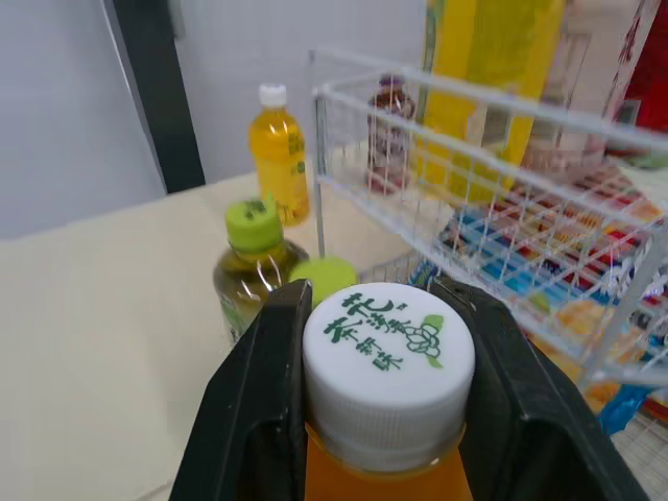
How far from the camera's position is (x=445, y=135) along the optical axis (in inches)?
8.03

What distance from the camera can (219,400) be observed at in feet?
0.20

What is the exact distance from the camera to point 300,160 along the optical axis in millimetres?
477

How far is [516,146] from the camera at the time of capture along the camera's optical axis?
20.6cm

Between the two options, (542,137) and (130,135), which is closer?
(542,137)

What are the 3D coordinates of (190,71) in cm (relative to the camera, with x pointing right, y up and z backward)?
(-23.7, 29.0, -65.5)

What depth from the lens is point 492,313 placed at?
78mm

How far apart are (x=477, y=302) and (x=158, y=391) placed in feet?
0.98

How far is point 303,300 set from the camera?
0.09m

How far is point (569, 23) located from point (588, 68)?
0.02m

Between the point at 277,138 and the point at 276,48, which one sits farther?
the point at 276,48

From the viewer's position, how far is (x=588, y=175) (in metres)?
0.24

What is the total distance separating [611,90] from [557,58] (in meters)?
0.04

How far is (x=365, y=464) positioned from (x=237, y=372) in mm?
28

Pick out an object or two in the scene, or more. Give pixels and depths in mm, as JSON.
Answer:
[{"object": "white cap", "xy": [388, 349], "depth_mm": 72}]

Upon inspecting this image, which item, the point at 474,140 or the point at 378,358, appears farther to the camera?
the point at 474,140

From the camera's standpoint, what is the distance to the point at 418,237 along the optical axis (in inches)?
7.95

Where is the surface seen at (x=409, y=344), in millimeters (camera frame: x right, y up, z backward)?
(13, -16, -73)
